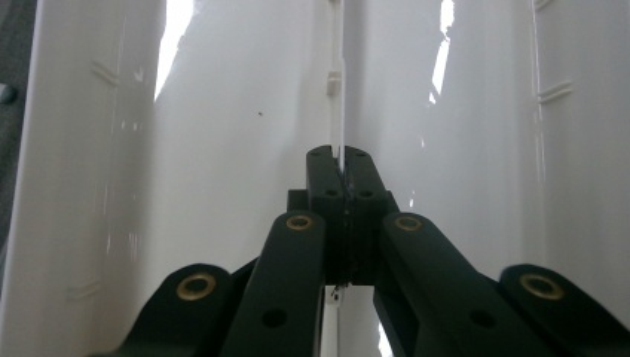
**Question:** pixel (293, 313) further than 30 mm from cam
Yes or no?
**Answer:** yes

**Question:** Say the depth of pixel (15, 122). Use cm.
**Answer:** around 120.9 cm

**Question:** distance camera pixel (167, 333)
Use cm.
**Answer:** around 5.0 cm

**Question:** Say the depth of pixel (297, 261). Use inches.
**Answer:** around 2.6 in

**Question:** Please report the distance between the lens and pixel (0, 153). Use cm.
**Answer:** around 119.1 cm

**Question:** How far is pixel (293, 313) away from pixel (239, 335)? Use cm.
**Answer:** around 0.9 cm

